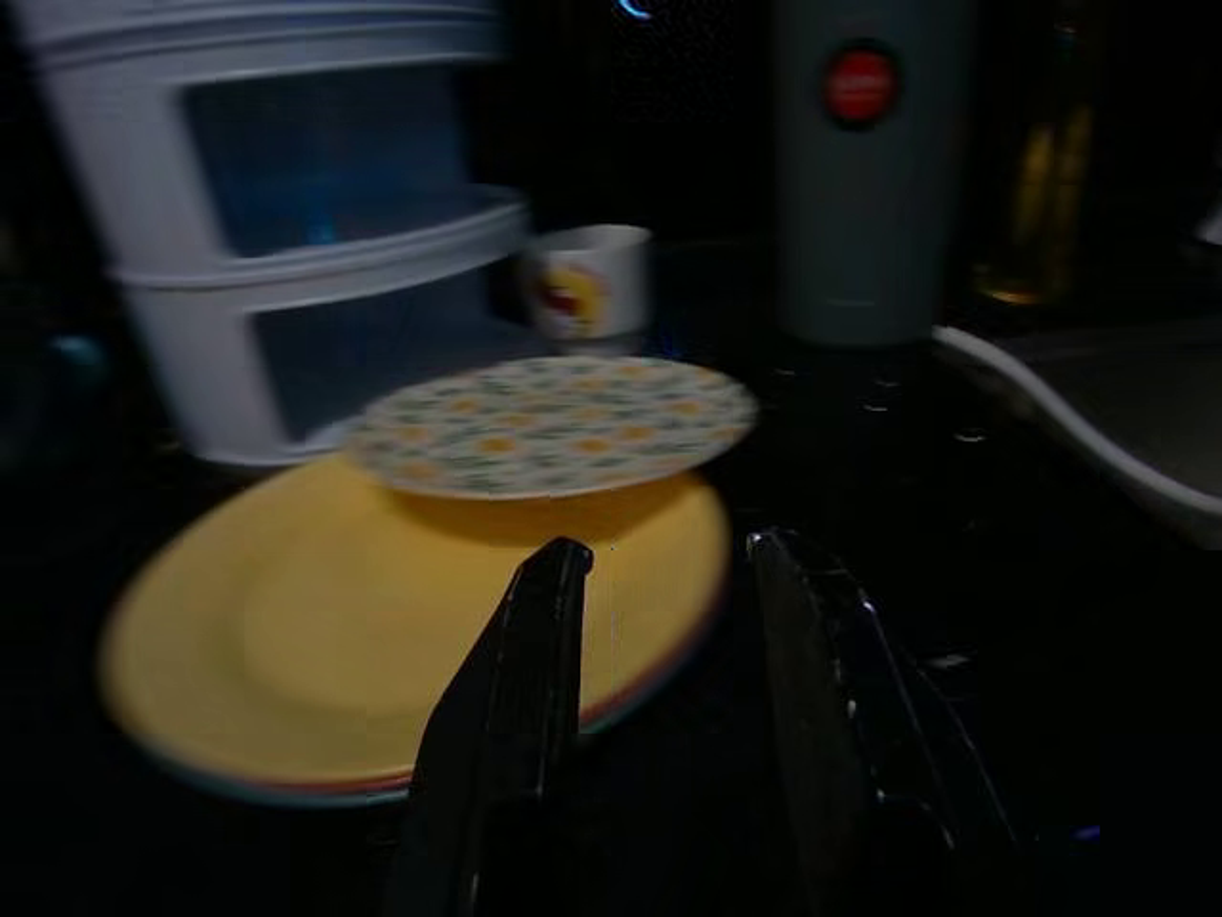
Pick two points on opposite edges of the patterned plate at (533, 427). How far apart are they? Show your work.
True span ≈ 18.6 cm
Edges: (349, 440), (755, 413)
Span in pixels = √((755 - 349)² + (440 - 413)²) = 407 px
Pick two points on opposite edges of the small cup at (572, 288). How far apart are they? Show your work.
True span ≈ 7.8 cm
Edges: (526, 288), (646, 288)
Span in pixels = 646 - 526 = 120 px
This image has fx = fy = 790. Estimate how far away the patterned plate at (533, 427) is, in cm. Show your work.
Distance from the camera = focal length × true span / span in pixels = 790 × 18.6 / 407 = 36.1 cm
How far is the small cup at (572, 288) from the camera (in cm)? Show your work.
Distance from the camera = focal length × true span / span in pixels = 790 × 7.8 / 120 = 51.4 cm
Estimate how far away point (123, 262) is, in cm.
39.1
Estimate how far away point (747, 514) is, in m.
0.340
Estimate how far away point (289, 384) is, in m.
0.414
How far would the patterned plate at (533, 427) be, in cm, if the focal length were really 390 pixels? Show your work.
Distance from the camera = focal length × true span / span in pixels = 390 × 18.6 / 407 = 17.8 cm
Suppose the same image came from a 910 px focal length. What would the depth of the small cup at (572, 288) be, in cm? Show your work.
Distance from the camera = focal length × true span / span in pixels = 910 × 7.8 / 120 = 59.1 cm
